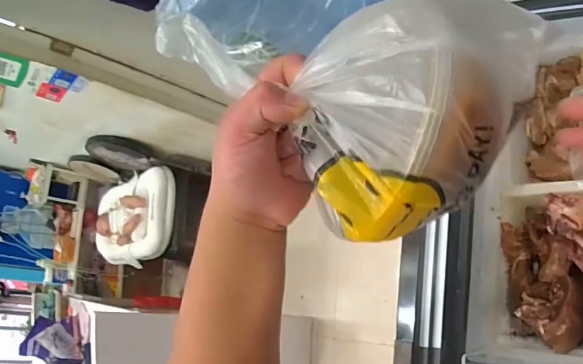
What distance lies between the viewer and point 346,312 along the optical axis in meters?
1.698

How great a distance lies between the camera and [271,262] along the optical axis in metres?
0.327

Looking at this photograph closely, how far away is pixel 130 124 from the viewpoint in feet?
5.731

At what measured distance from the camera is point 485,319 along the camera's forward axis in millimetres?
707

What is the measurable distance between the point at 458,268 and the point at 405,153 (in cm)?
49.9

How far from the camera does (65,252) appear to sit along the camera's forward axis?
98.37 inches

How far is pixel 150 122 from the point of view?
1676mm

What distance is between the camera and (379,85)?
0.248 m

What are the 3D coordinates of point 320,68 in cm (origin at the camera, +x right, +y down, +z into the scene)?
(1.4, -6.7, 26.2)

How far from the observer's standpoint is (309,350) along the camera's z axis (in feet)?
6.095

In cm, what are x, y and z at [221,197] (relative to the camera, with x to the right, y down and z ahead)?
(-4.6, 0.9, 29.6)

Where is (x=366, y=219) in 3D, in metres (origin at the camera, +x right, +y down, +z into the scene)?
(0.045, 0.023, 0.267)

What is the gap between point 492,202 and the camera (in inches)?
29.80
